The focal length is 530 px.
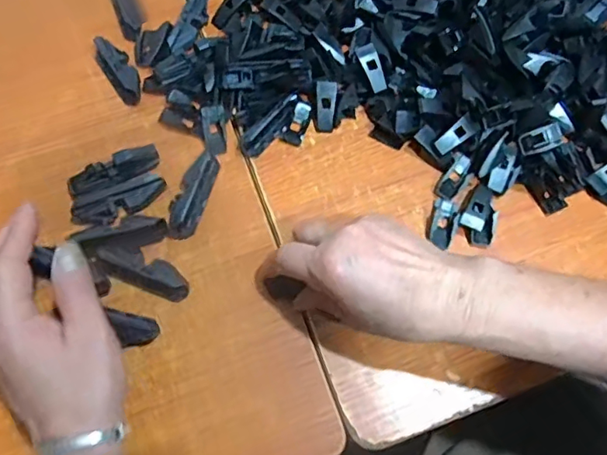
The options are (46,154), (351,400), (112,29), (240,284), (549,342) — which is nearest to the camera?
(549,342)

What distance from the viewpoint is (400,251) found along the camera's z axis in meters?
0.323

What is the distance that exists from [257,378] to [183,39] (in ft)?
0.992

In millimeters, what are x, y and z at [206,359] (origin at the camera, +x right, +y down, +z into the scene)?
(-69, 95, 377)

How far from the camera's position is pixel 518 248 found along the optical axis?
1.345 ft

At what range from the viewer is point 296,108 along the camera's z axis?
455 mm

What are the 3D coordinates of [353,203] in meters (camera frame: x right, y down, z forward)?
(0.040, -0.019, 0.424)

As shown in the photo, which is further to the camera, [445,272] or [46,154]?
[46,154]

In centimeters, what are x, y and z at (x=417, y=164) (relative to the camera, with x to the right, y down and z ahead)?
(9.5, -5.3, 44.2)

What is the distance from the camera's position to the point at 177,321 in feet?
1.271

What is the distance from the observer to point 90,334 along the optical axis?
0.302 m

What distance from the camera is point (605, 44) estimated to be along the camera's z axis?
0.463m

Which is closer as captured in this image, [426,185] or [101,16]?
[426,185]

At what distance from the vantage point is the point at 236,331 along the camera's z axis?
0.384 metres

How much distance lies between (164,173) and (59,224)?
0.091 meters

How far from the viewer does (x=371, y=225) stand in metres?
0.336

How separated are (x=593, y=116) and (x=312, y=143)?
230mm

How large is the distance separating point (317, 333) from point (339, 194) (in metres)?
0.115

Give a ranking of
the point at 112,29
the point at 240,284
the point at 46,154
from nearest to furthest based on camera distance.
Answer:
the point at 240,284
the point at 46,154
the point at 112,29

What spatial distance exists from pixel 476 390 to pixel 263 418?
0.492ft

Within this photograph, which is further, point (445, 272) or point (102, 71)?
point (102, 71)

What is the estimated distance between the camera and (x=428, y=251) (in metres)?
0.325

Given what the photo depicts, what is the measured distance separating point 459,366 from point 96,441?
0.237 metres
